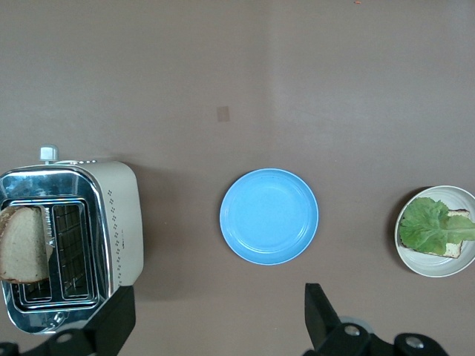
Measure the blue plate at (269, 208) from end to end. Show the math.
True size ≈ 19.8 cm
Endpoints: (220, 216), (318, 216)
Size in pixels = 318 − 220 = 98 px
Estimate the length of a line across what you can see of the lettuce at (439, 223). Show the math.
True size ≈ 10.2 cm
Endpoints: (430, 252), (445, 205)
Size in pixels = √((445 − 430)² + (252 − 205)²) = 49 px
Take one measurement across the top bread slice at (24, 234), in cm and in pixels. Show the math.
True size ≈ 10.3 cm
Endpoints: (24, 206), (24, 282)
Size in pixels = 282 − 206 = 76 px
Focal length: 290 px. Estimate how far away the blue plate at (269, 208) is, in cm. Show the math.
Distance = focal length × true size / size in pixels = 290 × 19.8 / 98 = 58.6 cm
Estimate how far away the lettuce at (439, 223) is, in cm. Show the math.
Distance = focal length × true size / size in pixels = 290 × 10.2 / 49 = 60.4 cm
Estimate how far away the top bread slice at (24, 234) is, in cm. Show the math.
Distance = focal length × true size / size in pixels = 290 × 10.3 / 76 = 39.3 cm
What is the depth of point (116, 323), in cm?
12.8
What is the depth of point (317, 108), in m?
0.579
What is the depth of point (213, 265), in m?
0.607
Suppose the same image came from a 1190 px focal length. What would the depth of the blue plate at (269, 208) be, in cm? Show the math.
Distance = focal length × true size / size in pixels = 1190 × 19.8 / 98 = 240.4 cm
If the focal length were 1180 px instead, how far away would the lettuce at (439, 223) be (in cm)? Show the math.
Distance = focal length × true size / size in pixels = 1180 × 10.2 / 49 = 245.6 cm
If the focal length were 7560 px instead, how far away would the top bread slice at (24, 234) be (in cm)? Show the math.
Distance = focal length × true size / size in pixels = 7560 × 10.3 / 76 = 1024.6 cm
